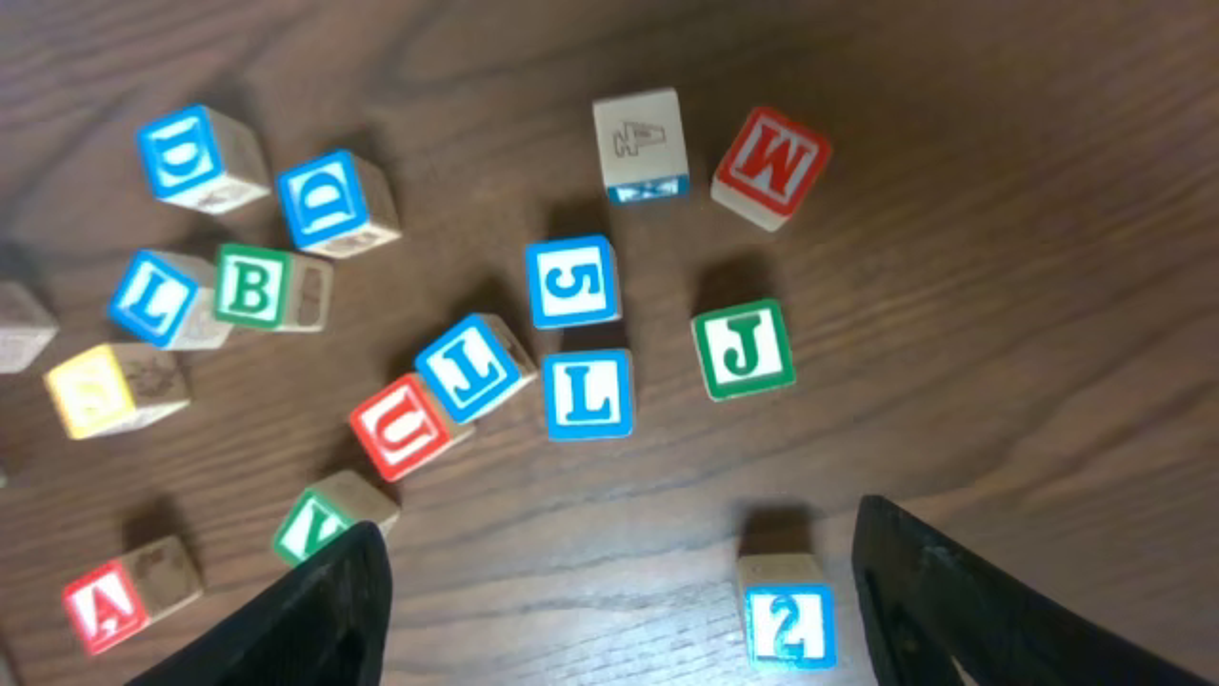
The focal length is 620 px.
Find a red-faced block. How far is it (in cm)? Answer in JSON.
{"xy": [408, 431], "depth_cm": 22.7}
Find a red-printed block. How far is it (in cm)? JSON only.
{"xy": [103, 606], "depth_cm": 24.3}
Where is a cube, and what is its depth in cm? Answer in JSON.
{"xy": [640, 141], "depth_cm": 21.6}
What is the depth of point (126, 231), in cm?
27.4
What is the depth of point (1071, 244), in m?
0.23
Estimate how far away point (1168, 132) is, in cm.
22.4
